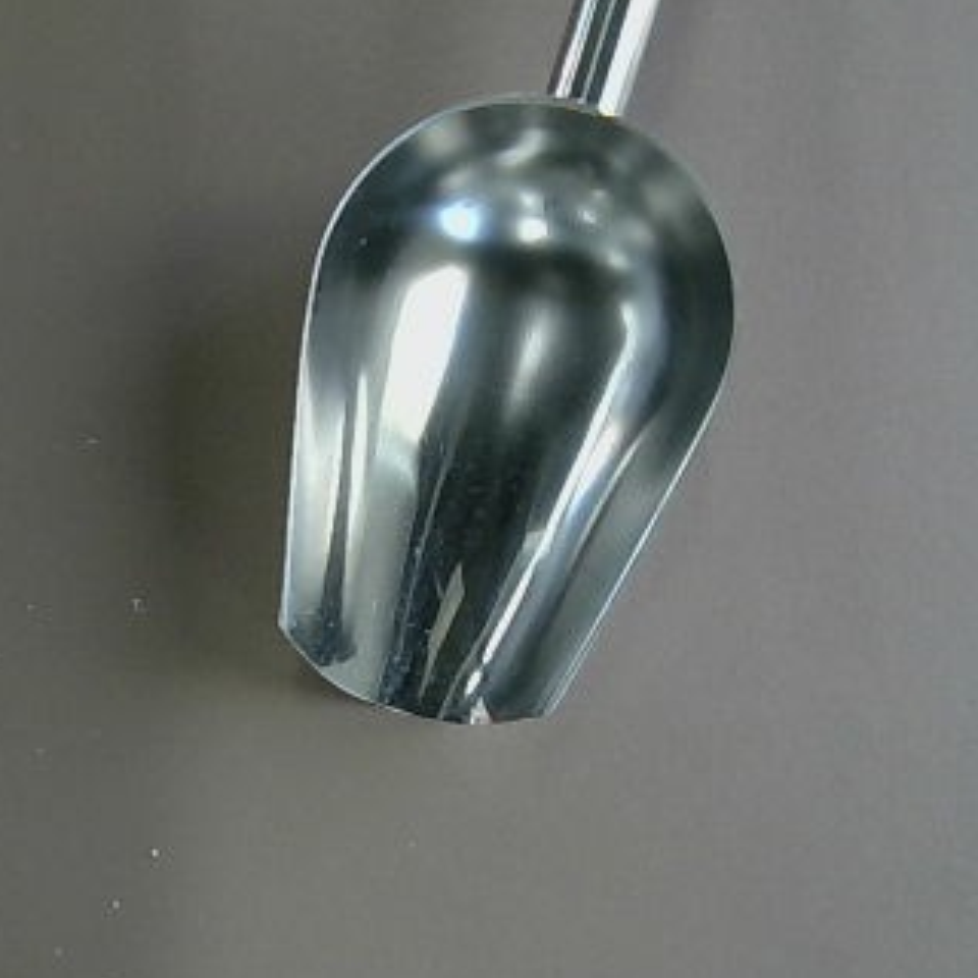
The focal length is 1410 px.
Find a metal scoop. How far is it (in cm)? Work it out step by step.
Location: (518, 334)
Endpoints: (315, 275), (727, 327)
Span in pixels = √((727 − 315)² + (327 − 275)²) = 415 px
True span ≈ 9.3 cm
Depth = focal length × true span / span in pixels = 1410 × 9.3 / 415 = 31.6 cm
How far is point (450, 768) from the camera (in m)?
0.355
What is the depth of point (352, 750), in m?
0.355
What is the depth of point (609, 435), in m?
0.329
